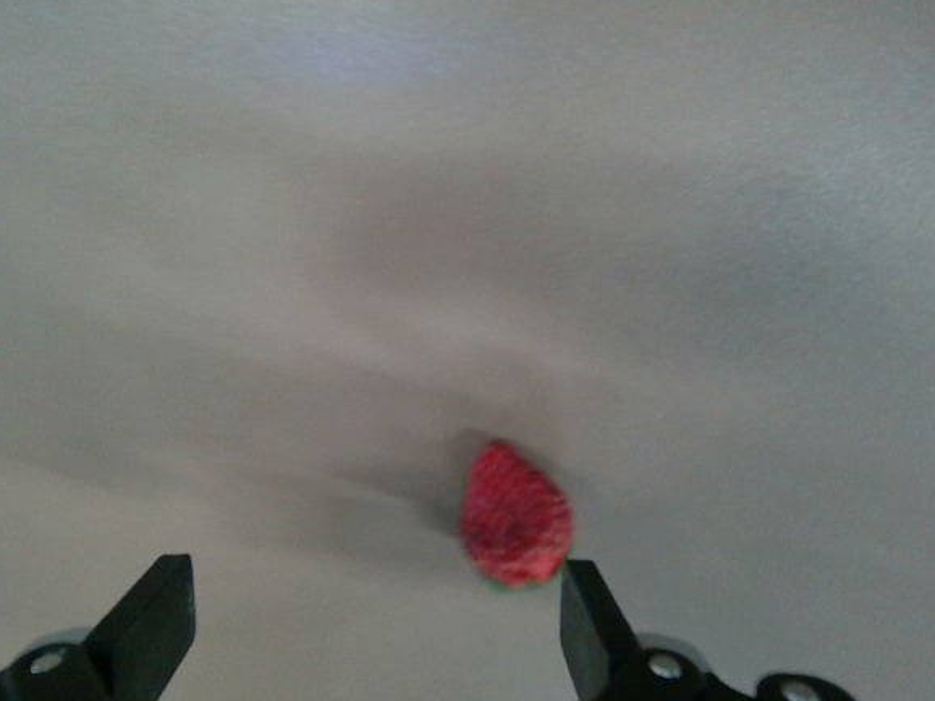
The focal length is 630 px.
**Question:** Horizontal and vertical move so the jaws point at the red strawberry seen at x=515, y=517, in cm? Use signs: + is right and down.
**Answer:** 3.4, -1.4

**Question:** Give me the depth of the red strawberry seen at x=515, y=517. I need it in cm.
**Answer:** 16.3

